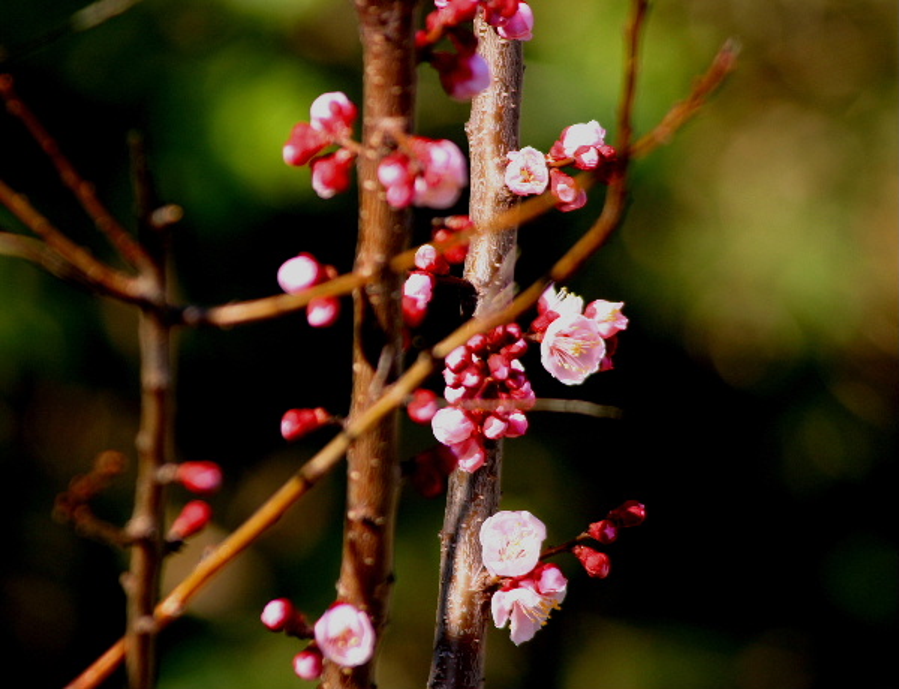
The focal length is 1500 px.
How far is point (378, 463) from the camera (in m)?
0.421
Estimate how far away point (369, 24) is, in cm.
39.8
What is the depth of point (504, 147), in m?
0.518
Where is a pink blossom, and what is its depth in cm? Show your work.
Position in the image: (529, 602)
Opposite edges: (498, 626), (561, 571)
Span in the image = sqrt((561 - 498)**2 + (626 - 571)**2) = 84 px
Actual span ~ 2.9 cm
Distance = focal length * actual span / span in the image = 1500 * 2.9 / 84 = 51.8 cm
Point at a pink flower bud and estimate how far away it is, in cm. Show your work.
Position in the image: (345, 635)
Opposite edges: (328, 610), (364, 662)
Span in the image = sqrt((364 - 328)**2 + (662 - 610)**2) = 63 px
Actual span ~ 1.8 cm
Distance = focal length * actual span / span in the image = 1500 * 1.8 / 63 = 42.9 cm
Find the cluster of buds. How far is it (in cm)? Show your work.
Position in the image: (484, 394)
Opposite edges: (459, 468), (510, 324)
Span in the image = sqrt((510 - 459)**2 + (468 - 324)**2) = 153 px
Actual span ~ 5.0 cm
Distance = focal length * actual span / span in the image = 1500 * 5.0 / 153 = 49.0 cm
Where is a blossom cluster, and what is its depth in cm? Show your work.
Position in the image: (538, 575)
Opposite edges: (490, 599), (639, 502)
Span in the image = sqrt((639 - 490)**2 + (599 - 502)**2) = 178 px
Actual span ~ 6.0 cm
Distance = focal length * actual span / span in the image = 1500 * 6.0 / 178 = 50.6 cm
